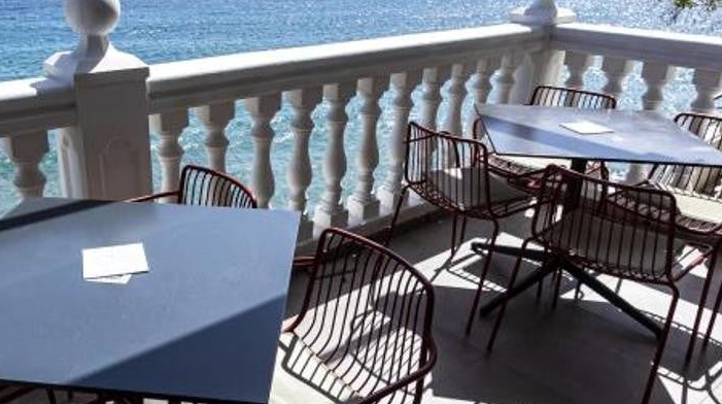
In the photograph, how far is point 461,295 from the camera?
3.12 m

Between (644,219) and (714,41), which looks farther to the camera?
(714,41)

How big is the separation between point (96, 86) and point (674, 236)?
6.65 feet

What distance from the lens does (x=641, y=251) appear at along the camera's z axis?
252 cm

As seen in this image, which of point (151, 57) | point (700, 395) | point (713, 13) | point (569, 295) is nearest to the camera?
point (700, 395)

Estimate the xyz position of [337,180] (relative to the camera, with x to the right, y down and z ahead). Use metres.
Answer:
(-0.13, -0.11, 3.23)

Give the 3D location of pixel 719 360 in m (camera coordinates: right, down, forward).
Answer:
(1.45, 0.64, 2.78)

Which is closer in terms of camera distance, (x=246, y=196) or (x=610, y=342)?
(x=246, y=196)

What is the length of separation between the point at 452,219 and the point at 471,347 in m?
1.25

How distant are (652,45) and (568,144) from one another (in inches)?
50.0

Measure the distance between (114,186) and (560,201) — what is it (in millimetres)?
1810

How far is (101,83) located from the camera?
80.1 inches

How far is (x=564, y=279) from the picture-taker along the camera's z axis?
3.39 m

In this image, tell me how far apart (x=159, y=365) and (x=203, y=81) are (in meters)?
1.44

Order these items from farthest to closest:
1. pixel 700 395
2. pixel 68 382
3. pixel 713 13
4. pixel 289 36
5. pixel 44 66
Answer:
pixel 289 36 > pixel 713 13 > pixel 700 395 > pixel 44 66 > pixel 68 382

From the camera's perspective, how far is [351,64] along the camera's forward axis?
288 cm

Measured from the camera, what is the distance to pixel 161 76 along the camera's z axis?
222 centimetres

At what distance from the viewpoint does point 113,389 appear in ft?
3.47

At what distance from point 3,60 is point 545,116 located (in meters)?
27.5

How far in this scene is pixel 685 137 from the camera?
297cm

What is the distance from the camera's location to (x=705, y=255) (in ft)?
8.65

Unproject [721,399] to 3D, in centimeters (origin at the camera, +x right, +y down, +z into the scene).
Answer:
(133, 73, 253)

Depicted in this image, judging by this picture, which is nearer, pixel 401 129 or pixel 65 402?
pixel 65 402
